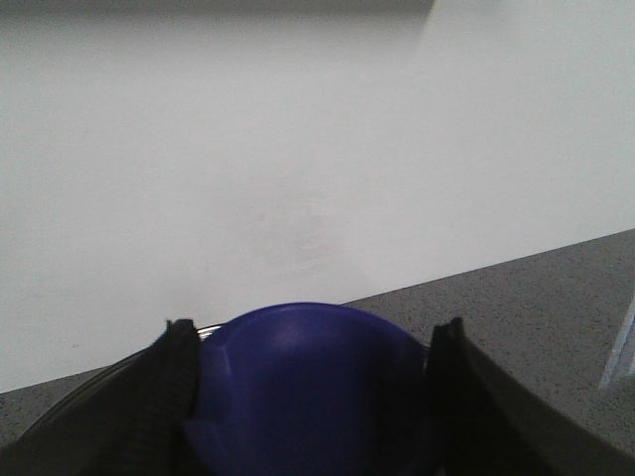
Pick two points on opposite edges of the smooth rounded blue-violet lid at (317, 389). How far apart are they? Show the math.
Real size ≈ 5.0 cm
Edges: (199, 389), (425, 389)
Size in pixels = 425 - 199 = 226 px
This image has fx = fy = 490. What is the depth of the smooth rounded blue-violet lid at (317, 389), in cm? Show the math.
Distance from the camera = focal length · real size / size in pixels = 490 · 5.0 / 226 = 10.8 cm
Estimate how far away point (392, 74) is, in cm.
38.2
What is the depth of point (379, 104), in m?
0.388
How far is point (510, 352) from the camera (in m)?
0.408
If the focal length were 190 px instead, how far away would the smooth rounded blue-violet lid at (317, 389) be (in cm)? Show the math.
Distance from the camera = focal length · real size / size in pixels = 190 · 5.0 / 226 = 4.2 cm
